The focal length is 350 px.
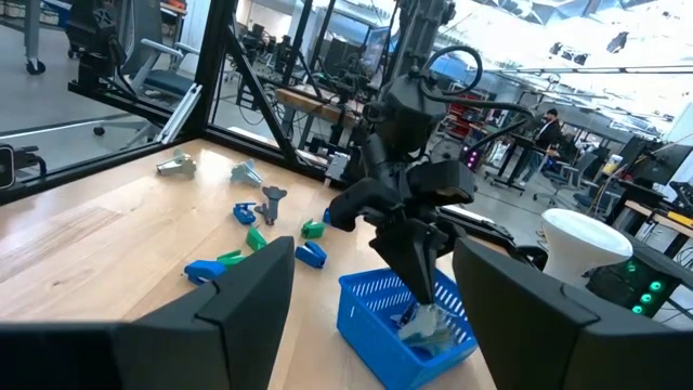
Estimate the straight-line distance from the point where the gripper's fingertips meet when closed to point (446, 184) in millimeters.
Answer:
252

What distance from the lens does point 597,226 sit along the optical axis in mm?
396

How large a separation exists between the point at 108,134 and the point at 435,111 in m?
2.94

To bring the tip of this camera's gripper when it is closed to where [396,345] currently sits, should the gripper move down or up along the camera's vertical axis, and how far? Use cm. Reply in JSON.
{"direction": "down", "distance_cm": 10.7}

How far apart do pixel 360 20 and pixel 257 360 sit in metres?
3.89

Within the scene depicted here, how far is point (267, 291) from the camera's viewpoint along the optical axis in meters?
0.08

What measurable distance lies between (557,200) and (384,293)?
4.41 metres

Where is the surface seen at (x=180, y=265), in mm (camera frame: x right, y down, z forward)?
(-172, 74, 365)

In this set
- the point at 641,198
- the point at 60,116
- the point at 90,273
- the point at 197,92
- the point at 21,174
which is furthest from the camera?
the point at 641,198

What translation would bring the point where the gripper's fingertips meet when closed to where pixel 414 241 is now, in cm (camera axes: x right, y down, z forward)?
(5.7, 2.6, 23.6)

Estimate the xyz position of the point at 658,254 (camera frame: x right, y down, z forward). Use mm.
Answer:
(2533, 474, 2812)

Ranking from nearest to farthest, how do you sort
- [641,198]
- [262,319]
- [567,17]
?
[262,319], [641,198], [567,17]

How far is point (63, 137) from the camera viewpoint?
2344mm

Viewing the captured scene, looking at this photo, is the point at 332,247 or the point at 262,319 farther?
the point at 332,247

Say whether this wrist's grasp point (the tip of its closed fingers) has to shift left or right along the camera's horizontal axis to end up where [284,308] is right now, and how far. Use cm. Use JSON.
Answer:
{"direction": "left", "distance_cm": 2.7}

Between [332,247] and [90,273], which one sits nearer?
[90,273]

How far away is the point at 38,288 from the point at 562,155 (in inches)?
199.13

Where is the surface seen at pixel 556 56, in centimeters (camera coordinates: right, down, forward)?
(260.7, -171.2, 431.3)

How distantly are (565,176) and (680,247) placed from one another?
1.63 meters

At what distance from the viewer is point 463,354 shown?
0.33 metres

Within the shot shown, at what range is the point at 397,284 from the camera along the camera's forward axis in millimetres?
407

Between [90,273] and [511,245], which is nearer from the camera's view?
[90,273]

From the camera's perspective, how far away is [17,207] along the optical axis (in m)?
0.36

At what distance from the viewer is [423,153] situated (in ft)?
1.26

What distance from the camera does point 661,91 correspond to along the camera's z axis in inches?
159.97

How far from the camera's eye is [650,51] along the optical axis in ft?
13.35

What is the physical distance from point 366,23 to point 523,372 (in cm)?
391.7
